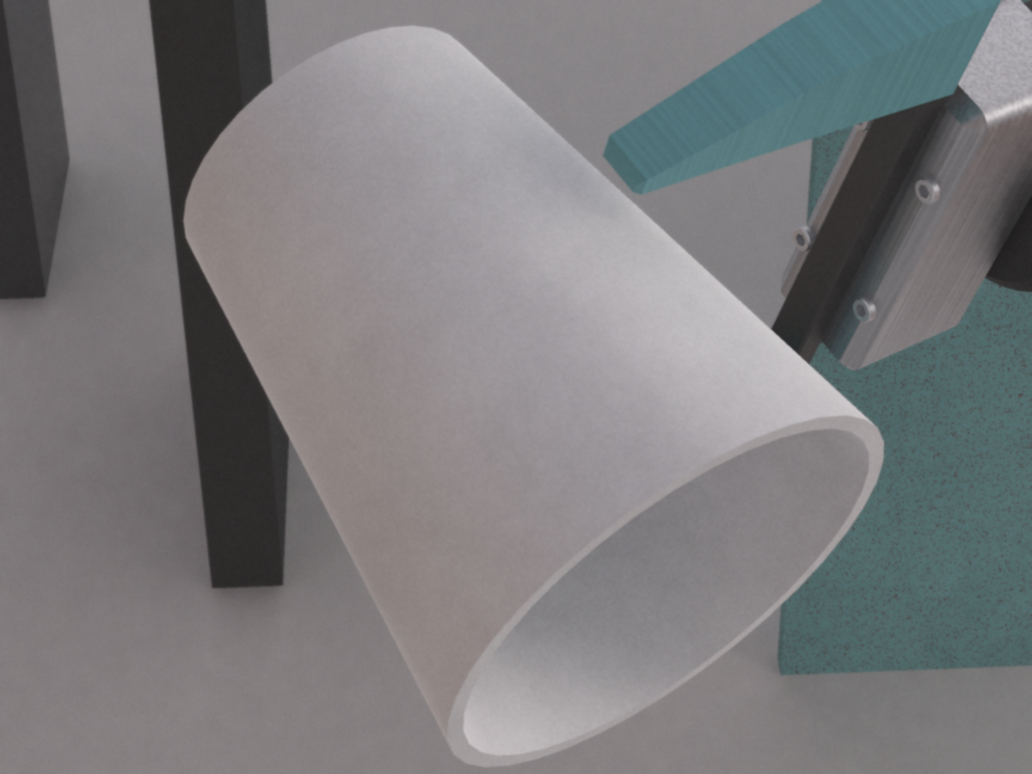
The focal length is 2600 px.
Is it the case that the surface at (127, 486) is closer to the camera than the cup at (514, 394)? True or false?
false
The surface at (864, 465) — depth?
43 centimeters
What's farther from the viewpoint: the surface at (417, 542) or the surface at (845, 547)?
the surface at (845, 547)
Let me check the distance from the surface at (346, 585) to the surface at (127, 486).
23 centimeters
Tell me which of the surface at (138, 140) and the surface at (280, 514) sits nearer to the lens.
the surface at (280, 514)
